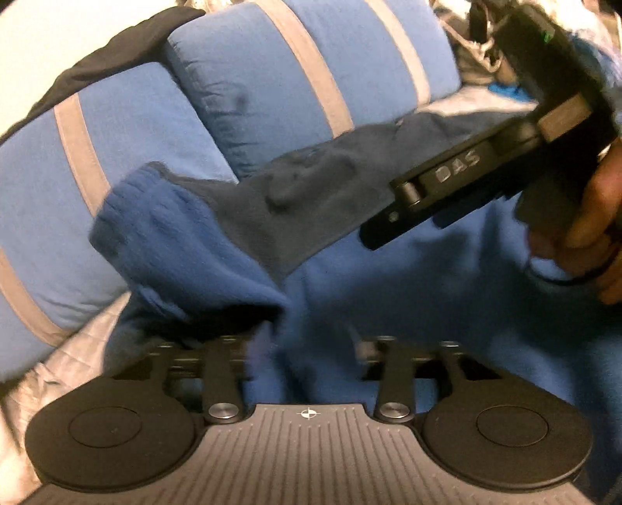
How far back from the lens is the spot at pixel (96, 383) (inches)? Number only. 2.3
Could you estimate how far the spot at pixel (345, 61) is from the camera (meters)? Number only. 0.396
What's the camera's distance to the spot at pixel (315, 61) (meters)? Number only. 0.381
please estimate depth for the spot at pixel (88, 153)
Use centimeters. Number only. 28.3
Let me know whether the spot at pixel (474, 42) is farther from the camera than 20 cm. yes
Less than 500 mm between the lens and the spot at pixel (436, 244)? yes
